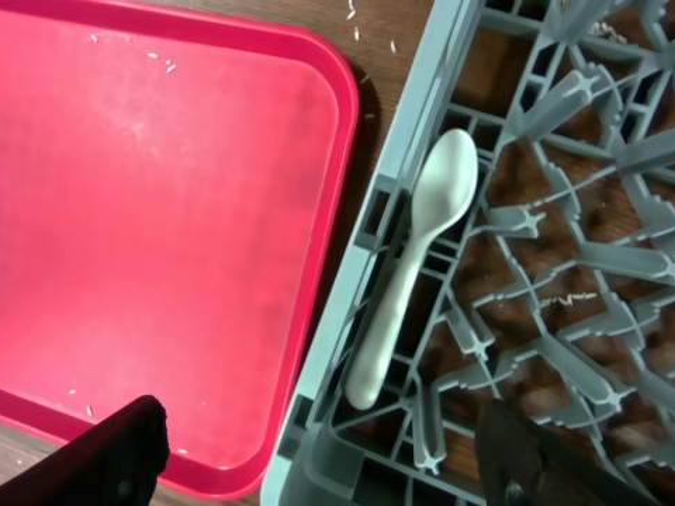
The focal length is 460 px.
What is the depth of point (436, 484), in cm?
26.2
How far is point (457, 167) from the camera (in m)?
0.23
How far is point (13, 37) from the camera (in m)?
0.32
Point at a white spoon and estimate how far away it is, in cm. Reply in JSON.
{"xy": [415, 267], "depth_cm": 23.6}
